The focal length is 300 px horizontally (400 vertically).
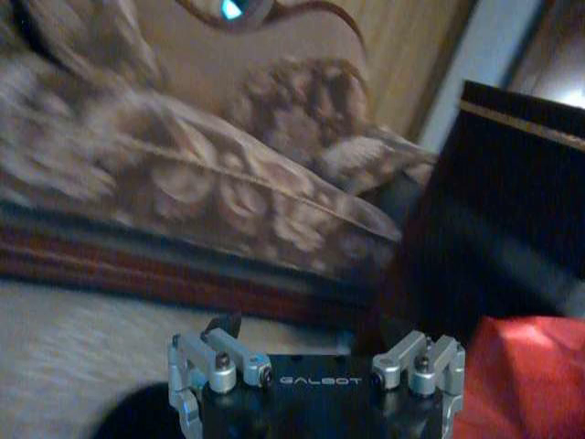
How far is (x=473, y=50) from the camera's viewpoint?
95.99 inches

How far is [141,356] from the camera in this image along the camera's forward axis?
814 mm

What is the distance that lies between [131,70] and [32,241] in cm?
40.1

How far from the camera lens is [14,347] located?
68.0 centimetres

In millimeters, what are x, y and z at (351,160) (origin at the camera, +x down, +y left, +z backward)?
(-219, -254, -1390)

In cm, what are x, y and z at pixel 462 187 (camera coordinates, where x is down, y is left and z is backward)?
(-5.5, -35.1, -62.6)

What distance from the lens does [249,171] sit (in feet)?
2.75

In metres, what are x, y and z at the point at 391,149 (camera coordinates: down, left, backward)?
(-0.267, -0.460, -1.444)

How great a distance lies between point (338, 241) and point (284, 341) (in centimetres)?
37.0

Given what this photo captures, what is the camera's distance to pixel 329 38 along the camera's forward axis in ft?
6.01

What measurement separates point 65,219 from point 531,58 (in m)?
2.80

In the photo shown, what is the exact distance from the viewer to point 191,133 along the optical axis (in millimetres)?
774

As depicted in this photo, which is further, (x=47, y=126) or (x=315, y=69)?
(x=315, y=69)

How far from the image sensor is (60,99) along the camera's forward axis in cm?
61.7

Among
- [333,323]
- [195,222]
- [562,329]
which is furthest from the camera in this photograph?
[333,323]

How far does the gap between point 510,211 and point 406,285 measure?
0.782 feet

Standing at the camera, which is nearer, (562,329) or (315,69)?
(562,329)

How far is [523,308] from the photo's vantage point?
1.672ft

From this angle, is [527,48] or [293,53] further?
[527,48]

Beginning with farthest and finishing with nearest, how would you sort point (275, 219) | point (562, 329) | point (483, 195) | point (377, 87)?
1. point (377, 87)
2. point (275, 219)
3. point (483, 195)
4. point (562, 329)

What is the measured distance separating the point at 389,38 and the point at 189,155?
2.53m

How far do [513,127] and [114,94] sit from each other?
86.2 cm

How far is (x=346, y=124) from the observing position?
1686 millimetres
